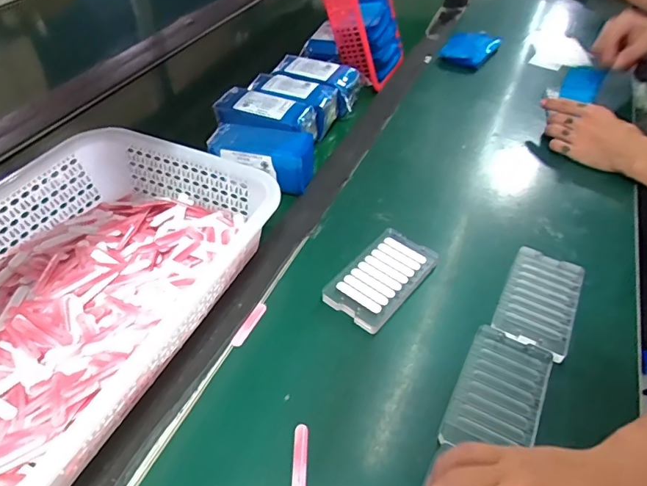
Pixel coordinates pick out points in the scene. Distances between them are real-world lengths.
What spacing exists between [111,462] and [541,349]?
37.3 centimetres

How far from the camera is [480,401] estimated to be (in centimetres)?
37.4

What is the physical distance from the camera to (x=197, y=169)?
0.508m

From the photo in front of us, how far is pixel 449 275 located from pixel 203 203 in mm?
288

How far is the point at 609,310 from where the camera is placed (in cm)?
45.8

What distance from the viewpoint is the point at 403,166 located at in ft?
2.046

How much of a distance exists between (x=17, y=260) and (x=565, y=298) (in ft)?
1.804

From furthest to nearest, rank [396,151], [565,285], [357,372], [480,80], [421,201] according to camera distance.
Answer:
[480,80], [396,151], [421,201], [565,285], [357,372]

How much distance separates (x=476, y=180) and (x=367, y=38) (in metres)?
0.298

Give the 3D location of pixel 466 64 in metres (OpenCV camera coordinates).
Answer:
(0.268, -0.334, 0.845)

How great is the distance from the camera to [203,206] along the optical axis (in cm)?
53.0

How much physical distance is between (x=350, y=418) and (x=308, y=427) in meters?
0.036

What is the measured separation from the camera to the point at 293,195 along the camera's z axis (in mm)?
574

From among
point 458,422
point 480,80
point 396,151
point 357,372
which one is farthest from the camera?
point 480,80

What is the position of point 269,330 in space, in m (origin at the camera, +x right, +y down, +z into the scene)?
(-0.051, 0.083, 0.433)

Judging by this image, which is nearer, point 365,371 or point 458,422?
point 458,422

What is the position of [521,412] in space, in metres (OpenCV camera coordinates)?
(0.162, 0.139, 0.366)

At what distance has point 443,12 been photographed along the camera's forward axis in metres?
1.024

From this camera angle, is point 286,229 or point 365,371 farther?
point 286,229

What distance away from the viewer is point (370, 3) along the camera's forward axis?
0.779m

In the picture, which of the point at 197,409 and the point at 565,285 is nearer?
the point at 197,409

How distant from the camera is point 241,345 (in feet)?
1.385

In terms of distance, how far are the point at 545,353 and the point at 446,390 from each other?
0.099 meters
